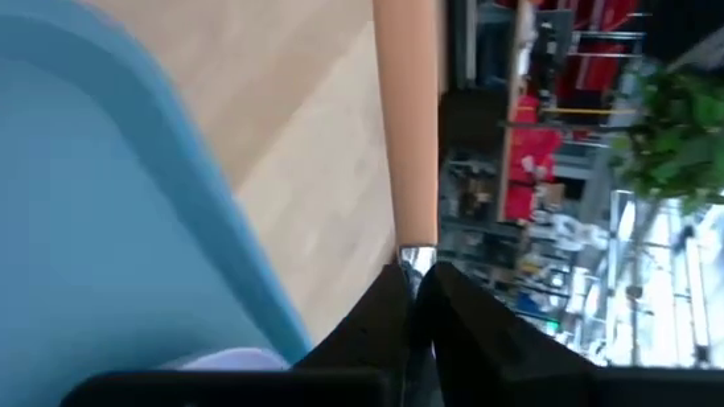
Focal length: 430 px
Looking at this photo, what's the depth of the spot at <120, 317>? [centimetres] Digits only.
19.7
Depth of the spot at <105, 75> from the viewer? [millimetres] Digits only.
163
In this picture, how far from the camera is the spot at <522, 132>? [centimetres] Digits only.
257.0
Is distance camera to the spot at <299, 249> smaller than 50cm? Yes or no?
yes
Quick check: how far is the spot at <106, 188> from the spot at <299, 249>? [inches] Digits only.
6.9
